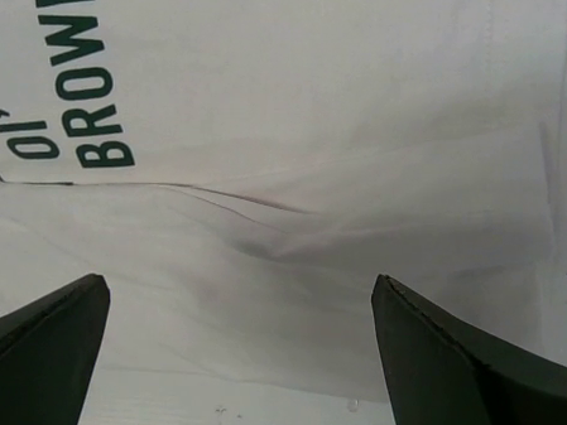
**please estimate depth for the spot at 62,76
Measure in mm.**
224

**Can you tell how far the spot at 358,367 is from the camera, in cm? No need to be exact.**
24

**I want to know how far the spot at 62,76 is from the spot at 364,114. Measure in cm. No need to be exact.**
14

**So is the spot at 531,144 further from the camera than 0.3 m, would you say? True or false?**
False.

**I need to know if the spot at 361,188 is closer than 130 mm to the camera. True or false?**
False.

